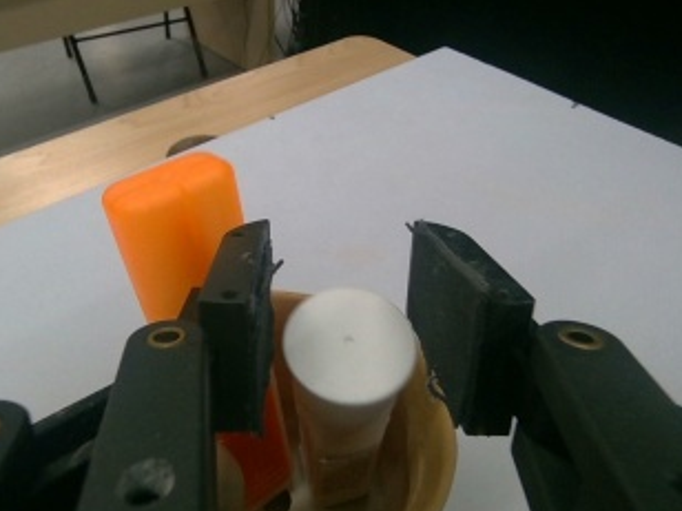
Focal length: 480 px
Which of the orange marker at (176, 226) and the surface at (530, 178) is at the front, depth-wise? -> The orange marker at (176, 226).
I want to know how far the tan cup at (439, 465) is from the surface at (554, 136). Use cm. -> 30.3 centimetres.
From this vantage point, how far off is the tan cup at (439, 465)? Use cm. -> 10.5 centimetres.
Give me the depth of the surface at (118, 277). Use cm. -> 22.8 centimetres.
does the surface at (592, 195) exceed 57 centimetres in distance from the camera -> No.
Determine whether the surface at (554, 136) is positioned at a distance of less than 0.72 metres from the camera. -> Yes.
